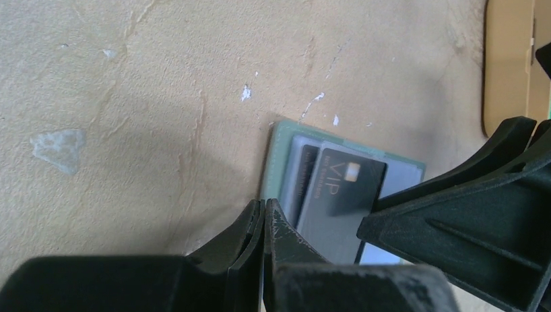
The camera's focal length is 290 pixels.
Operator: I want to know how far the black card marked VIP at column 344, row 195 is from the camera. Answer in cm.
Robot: approx. 17.7 centimetres
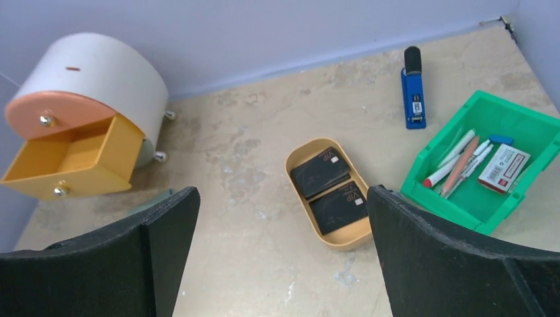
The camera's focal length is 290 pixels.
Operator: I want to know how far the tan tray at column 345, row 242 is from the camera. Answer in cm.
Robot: approx. 43.4 centimetres
